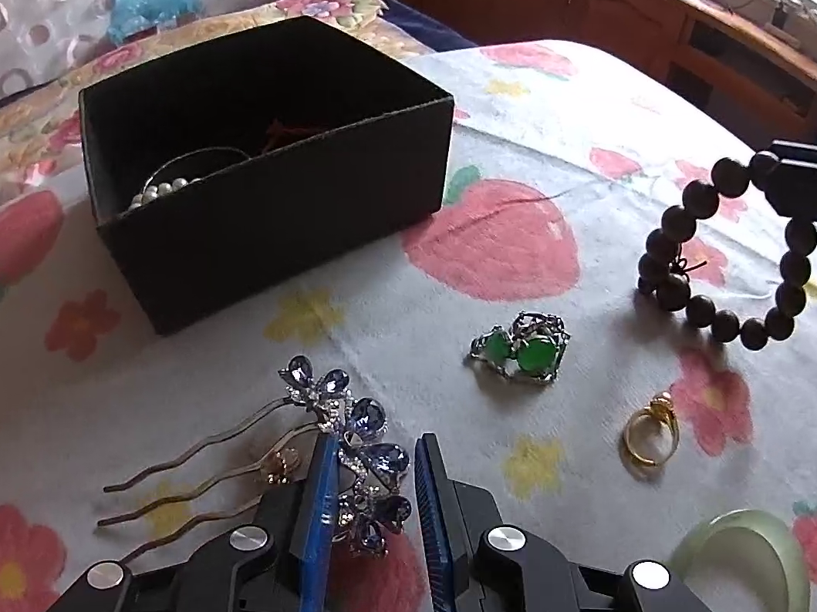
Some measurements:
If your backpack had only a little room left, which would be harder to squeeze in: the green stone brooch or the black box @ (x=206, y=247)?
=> The black box.
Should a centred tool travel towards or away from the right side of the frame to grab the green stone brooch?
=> Towards.
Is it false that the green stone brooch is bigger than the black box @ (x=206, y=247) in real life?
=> Yes.
